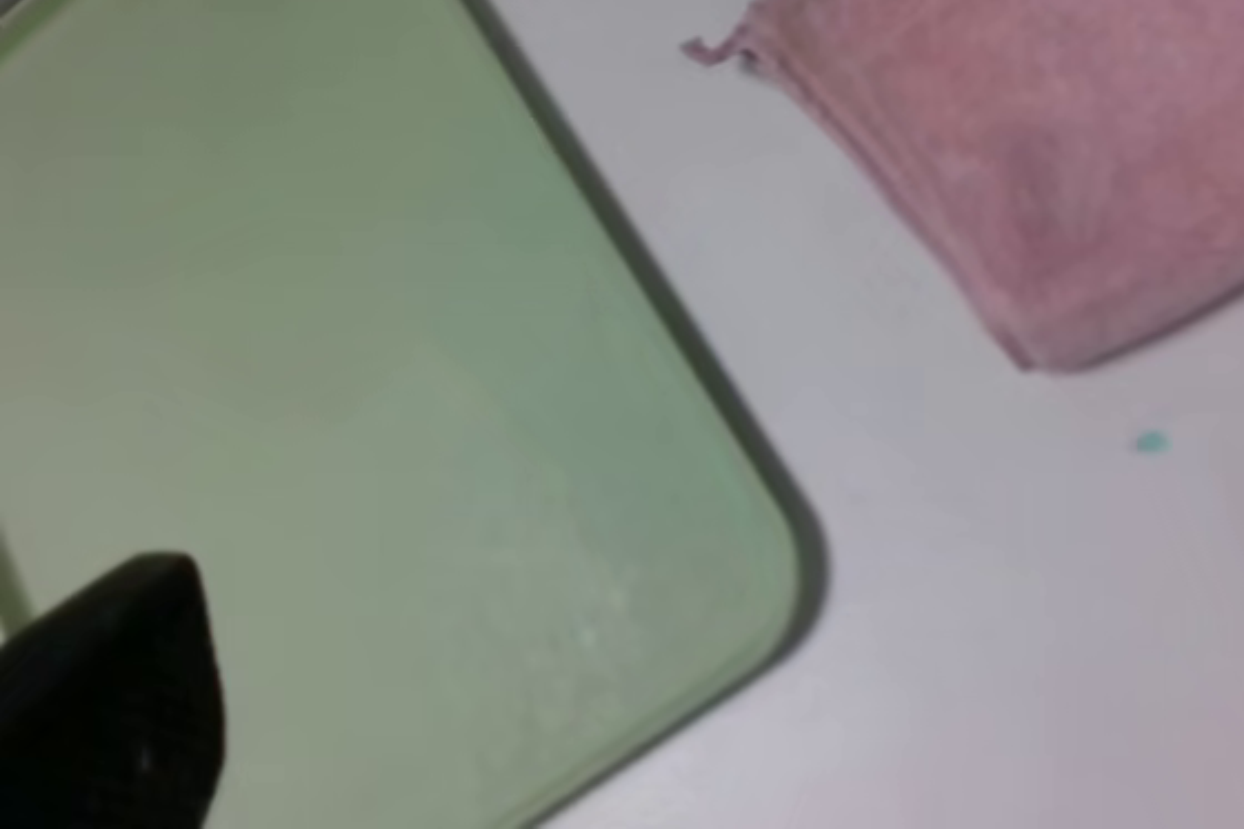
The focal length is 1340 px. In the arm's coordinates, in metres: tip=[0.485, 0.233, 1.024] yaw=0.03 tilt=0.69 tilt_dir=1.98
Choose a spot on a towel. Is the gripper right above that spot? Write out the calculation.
Towel: at (1107, 34)
Where the gripper would land: (1028, 619)
Error right in the image ≈ 0.035 m
Error up in the image ≈ 0.165 m
Image right, in the arm's axes = (cos(yaw), sin(yaw)) = (cos(0.03), sin(0.03)) = (1.000, 0.030)
Image up, in the arm's axes = (-sin(yaw), cos(yaw)) = (-0.030, 1.000)
Move = error right × image right + error up × image up = 0.035 × (1.000, 0.030) + 0.165 × (-0.030, 1.000) = (0.030, 0.166) m
New position = tip + move = (0.485, 0.233) + (0.030, 0.166) = (0.515, 0.399) m
Distance to move = √(0.030² + 0.166²) = 0.169 m
Lined up (within 0.02 m)? 0.169 ≥ 0.02, so no
